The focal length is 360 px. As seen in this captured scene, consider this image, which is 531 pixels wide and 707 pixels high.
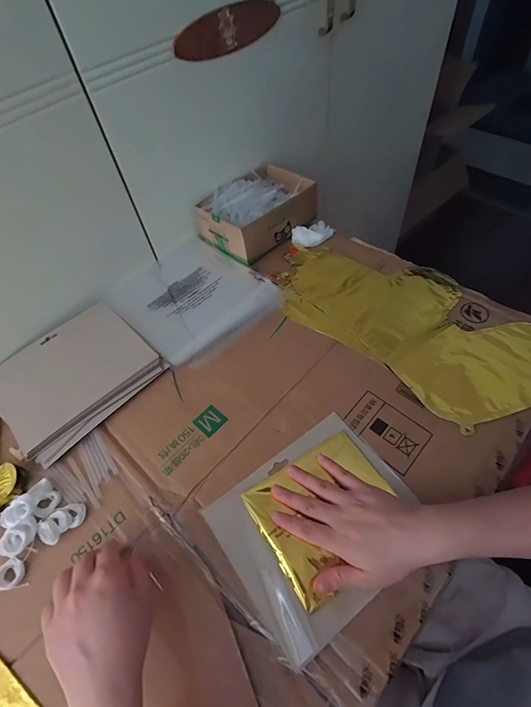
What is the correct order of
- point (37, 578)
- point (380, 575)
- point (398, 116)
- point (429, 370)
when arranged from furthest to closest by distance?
point (398, 116) → point (429, 370) → point (37, 578) → point (380, 575)

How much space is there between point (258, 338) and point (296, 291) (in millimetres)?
112

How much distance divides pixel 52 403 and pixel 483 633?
0.61 m

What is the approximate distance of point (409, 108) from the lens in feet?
2.90

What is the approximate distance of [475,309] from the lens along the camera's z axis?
0.54 m

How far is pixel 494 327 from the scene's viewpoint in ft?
1.69

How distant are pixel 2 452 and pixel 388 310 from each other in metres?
0.55

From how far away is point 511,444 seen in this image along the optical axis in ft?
1.39

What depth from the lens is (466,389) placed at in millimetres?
465

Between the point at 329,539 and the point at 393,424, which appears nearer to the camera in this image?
the point at 329,539

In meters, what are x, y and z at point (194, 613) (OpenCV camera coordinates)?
(-0.068, 0.249, 0.347)

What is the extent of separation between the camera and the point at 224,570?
36.6 centimetres

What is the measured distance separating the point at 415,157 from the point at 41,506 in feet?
3.81

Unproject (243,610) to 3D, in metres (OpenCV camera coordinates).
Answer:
(-0.021, 0.247, 0.348)

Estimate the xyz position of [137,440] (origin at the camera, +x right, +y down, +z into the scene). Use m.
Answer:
(-0.160, 0.109, 0.455)

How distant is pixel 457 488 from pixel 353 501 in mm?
120

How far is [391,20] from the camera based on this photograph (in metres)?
0.75

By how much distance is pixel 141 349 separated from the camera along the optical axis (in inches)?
20.25

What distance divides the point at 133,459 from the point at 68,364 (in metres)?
0.17

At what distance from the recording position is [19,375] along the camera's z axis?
49.8 cm

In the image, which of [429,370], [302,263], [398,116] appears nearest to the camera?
[429,370]

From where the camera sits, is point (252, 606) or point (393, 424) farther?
point (393, 424)

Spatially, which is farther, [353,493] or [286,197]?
[286,197]
